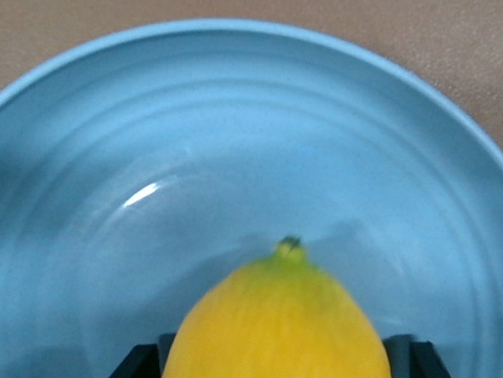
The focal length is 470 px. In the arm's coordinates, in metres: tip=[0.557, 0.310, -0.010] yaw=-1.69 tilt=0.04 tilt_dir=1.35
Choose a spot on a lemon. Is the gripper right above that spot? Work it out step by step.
Lemon: pixel (273, 364)
Going straight down, the gripper lands at: (285, 353)
Error right in the picture ≈ 0.003 m
Error up in the picture ≈ 0.027 m (measured parallel to the ground, though from here the point appears below the landing spot)
Picture right, in the arm's axes = (cos(yaw), sin(yaw)) = (cos(-1.69), sin(-1.69)) = (-0.119, -0.993)
Picture up, in the arm's axes = (-sin(yaw), cos(yaw)) = (0.993, -0.119)
Move = error right · picture right + error up · picture up = 0.003 · (-0.119, -0.993) + 0.027 · (0.993, -0.119) = (0.026, -0.006) m
New position = tip + move = (0.557, 0.310) + (0.026, -0.006) = (0.583, 0.304) m
Distance to move = √(0.026² + (-0.006)²) = 0.027 m
Lined up (within 0.02 m)? 0.027 ≥ 0.02, so no
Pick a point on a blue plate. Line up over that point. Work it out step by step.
Blue plate: pixel (229, 133)
Going straight down, the gripper lands at: (285, 353)
Error right in the picture ≈ -0.014 m
Error up in the picture ≈ 0.077 m
Picture right, in the arm's axes = (cos(yaw), sin(yaw)) = (cos(-1.69), sin(-1.69)) = (-0.119, -0.993)
Picture up, in the arm's axes = (-sin(yaw), cos(yaw)) = (0.993, -0.119)
Move = error right · picture right + error up · picture up = -0.014 · (-0.119, -0.993) + 0.077 · (0.993, -0.119) = (0.078, 0.005) m
New position = tip + move = (0.557, 0.310) + (0.078, 0.005) = (0.635, 0.315) m
Distance to move = √(0.078² + 0.005²) = 0.078 m
Lined up before moving (within 0.02 m)? 0.078 ≥ 0.02, so no
